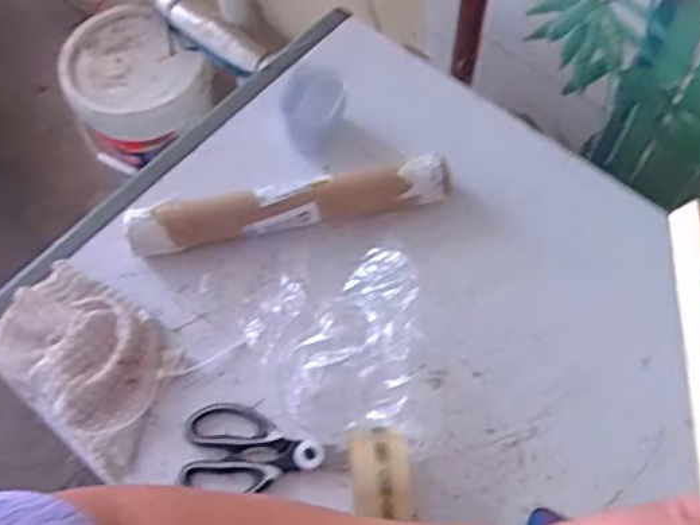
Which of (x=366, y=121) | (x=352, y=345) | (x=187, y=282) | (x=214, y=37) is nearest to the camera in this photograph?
(x=352, y=345)

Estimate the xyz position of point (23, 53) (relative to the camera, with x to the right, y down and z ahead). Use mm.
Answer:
(-757, -485, 1745)

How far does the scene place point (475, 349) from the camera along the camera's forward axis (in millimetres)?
713

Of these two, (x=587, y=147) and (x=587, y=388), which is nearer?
(x=587, y=388)

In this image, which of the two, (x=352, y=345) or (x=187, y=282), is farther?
(x=187, y=282)

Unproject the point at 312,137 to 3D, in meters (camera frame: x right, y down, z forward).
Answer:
(-0.039, -0.132, 0.802)

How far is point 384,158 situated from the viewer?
0.798 meters

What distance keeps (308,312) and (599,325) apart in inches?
11.15

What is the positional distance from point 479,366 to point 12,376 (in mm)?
425

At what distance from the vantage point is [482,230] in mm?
777

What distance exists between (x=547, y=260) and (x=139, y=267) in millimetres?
406

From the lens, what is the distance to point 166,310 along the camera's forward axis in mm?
723

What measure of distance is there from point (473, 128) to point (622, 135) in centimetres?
20.4

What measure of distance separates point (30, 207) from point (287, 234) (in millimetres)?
1204

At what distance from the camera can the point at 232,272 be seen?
73.9cm

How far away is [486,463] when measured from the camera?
0.669 meters

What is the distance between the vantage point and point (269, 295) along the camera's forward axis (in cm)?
72.1

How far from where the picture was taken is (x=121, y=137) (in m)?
1.532

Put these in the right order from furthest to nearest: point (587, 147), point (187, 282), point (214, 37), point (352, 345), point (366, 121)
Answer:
point (214, 37)
point (587, 147)
point (366, 121)
point (187, 282)
point (352, 345)

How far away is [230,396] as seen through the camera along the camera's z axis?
689 mm

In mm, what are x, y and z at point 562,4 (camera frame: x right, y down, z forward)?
(234, -284, 832)

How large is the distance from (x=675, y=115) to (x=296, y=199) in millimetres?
439

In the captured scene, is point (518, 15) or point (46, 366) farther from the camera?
point (518, 15)
